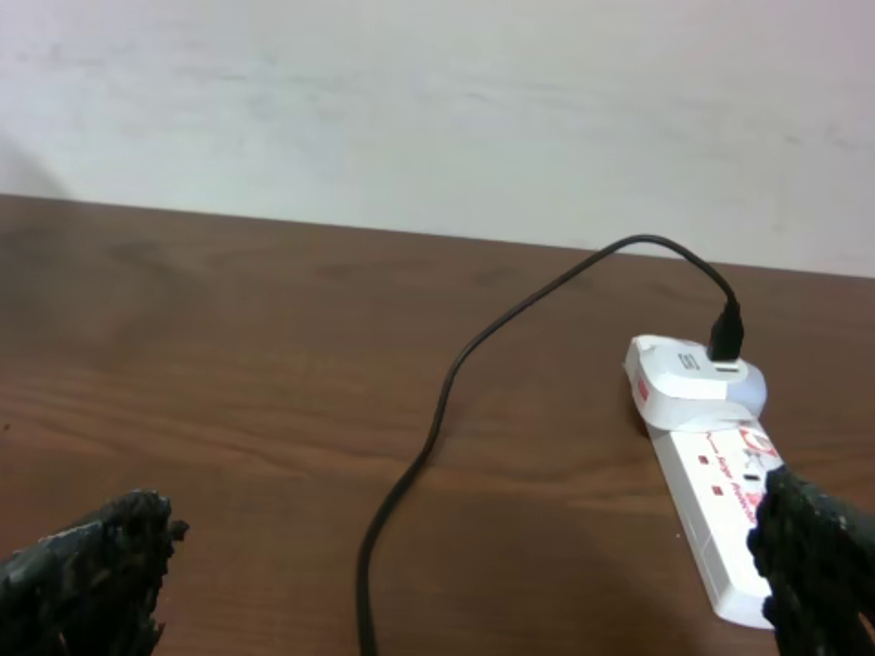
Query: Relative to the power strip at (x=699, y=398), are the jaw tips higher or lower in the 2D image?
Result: Lower
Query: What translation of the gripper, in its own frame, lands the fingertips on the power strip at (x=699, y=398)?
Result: Right: 144 mm, down: 107 mm, forward: 220 mm
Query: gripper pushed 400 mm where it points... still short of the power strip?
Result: No
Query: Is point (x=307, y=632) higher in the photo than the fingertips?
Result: No
